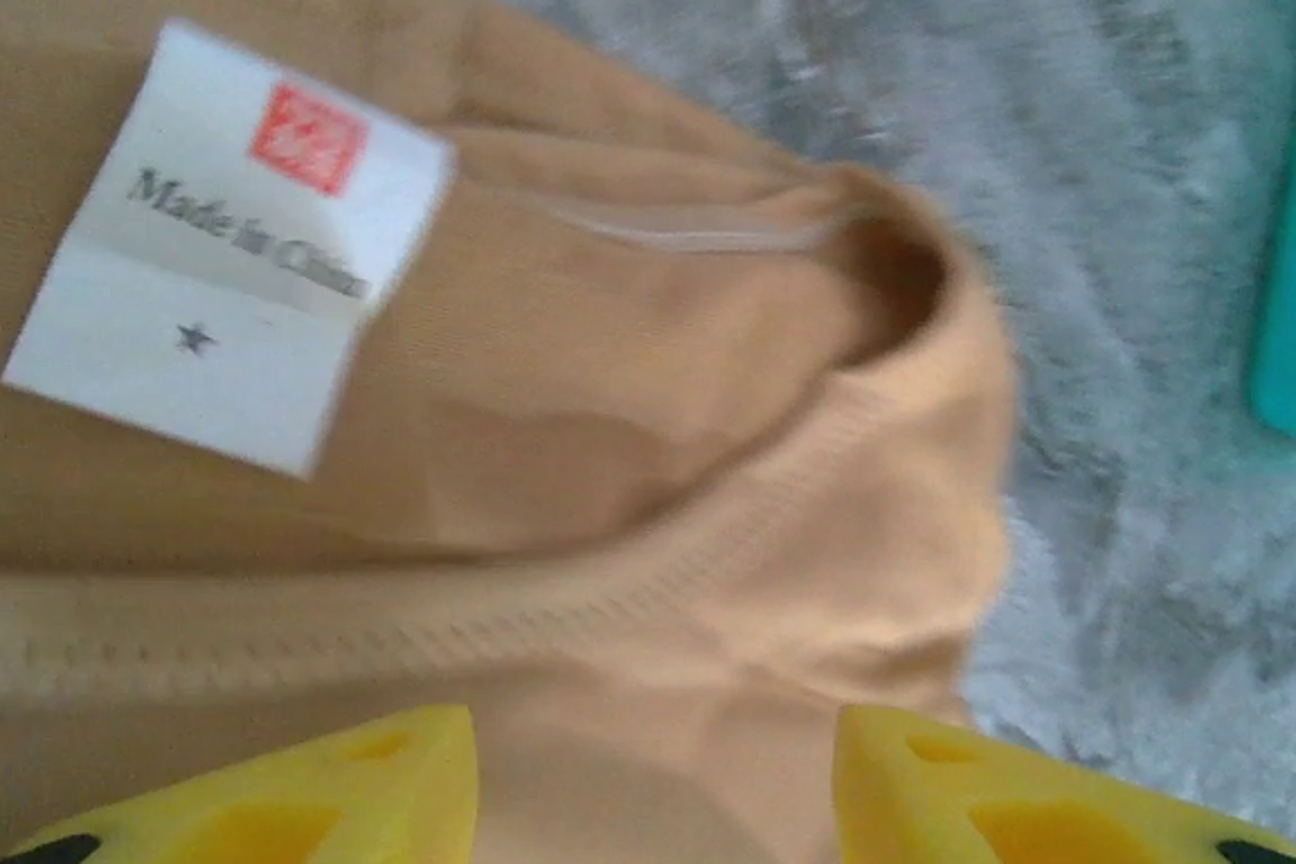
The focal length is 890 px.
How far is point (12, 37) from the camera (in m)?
0.095
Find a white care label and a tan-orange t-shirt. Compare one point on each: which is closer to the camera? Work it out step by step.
White care label: pixel (192, 343), depth ≈ 9.6 cm
Tan-orange t-shirt: pixel (646, 500), depth ≈ 12.6 cm
Comparison: 9.6 < 12.6
Closer: white care label
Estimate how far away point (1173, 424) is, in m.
0.288
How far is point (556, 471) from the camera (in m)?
0.119
